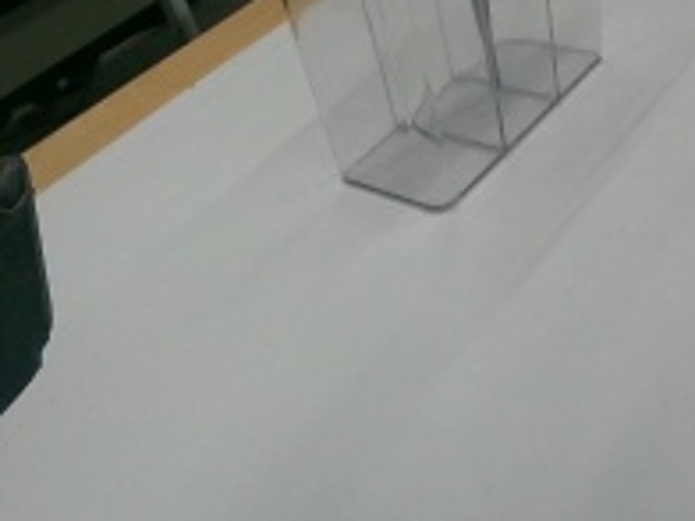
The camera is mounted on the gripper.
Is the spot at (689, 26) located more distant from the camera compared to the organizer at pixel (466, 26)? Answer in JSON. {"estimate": true}
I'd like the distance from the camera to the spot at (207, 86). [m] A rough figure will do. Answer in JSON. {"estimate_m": 0.44}
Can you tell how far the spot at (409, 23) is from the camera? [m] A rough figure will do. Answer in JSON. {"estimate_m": 0.25}
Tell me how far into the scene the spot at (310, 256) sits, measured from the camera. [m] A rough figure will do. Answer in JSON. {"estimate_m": 0.30}
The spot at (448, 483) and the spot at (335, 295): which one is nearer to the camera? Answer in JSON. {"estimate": "spot at (448, 483)"}
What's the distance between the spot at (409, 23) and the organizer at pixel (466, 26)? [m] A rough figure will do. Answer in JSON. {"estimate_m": 0.03}
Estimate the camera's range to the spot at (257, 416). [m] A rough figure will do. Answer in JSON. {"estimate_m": 0.25}
